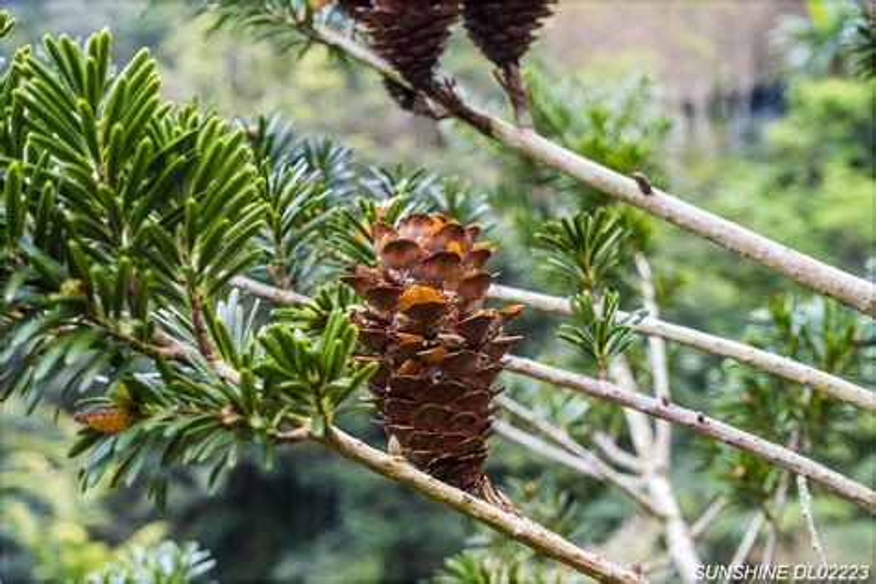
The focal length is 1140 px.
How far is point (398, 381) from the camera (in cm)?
38.1
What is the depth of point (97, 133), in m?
0.33
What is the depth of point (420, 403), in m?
0.38
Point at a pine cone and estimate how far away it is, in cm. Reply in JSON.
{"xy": [433, 346], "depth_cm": 38.2}
